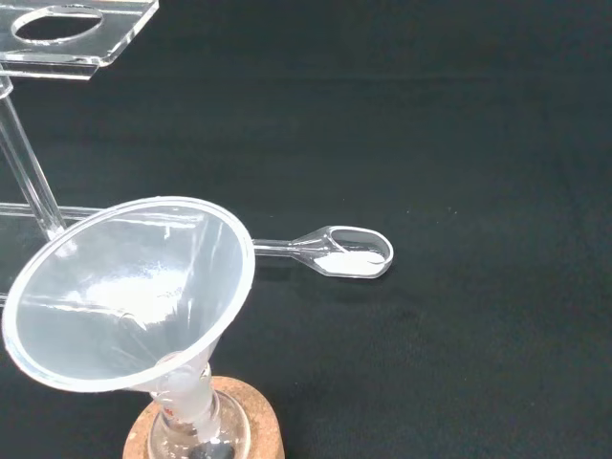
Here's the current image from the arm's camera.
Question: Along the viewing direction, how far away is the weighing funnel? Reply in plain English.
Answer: Estimated at 41.3 centimeters.

